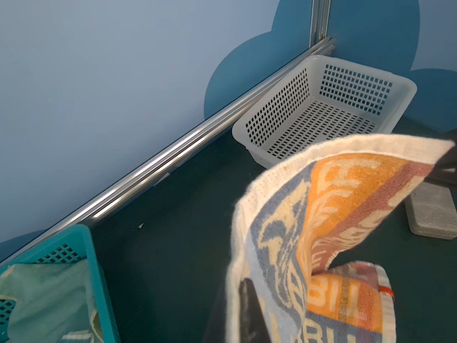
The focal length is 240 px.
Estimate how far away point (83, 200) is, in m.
0.481
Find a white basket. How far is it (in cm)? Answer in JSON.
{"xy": [336, 98], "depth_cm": 64.2}
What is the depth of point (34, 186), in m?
0.410
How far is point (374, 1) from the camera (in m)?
0.575
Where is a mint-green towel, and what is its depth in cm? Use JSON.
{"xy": [49, 289], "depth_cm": 40.2}
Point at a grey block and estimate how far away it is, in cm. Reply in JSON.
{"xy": [433, 217], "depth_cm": 41.8}
